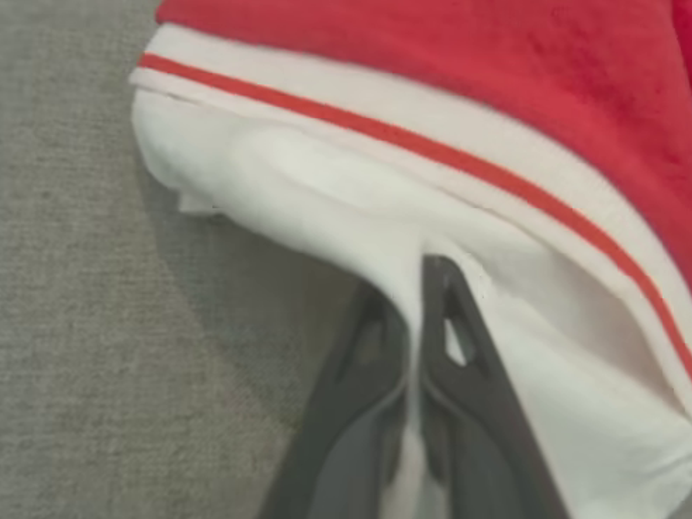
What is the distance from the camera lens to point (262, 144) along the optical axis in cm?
12.3

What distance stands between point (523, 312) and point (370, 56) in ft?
0.18

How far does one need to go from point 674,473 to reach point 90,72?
0.535 ft

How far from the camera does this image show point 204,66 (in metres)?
0.14

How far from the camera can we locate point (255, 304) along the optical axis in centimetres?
14.6

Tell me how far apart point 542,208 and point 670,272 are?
0.091 feet

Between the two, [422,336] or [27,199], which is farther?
[27,199]

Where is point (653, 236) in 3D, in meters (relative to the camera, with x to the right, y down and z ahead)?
(0.056, -0.004, 0.121)

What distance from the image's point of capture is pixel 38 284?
0.14m

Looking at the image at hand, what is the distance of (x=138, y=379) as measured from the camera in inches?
5.23

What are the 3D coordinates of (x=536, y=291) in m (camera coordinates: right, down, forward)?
(0.033, 0.006, 0.117)

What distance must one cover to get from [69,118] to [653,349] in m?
0.14

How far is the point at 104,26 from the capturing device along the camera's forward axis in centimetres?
19.3

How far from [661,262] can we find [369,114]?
0.196 ft

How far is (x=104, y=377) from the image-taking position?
0.13m

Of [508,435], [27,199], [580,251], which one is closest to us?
[508,435]

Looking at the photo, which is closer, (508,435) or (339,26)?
(508,435)

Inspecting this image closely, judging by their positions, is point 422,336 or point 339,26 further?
point 339,26

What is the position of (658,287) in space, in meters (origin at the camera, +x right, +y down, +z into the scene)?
(0.056, 0.005, 0.119)

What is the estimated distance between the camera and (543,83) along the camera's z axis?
12.5 centimetres

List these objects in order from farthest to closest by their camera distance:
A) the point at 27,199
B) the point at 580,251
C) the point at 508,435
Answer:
the point at 27,199 > the point at 580,251 > the point at 508,435

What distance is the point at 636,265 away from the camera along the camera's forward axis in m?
0.12
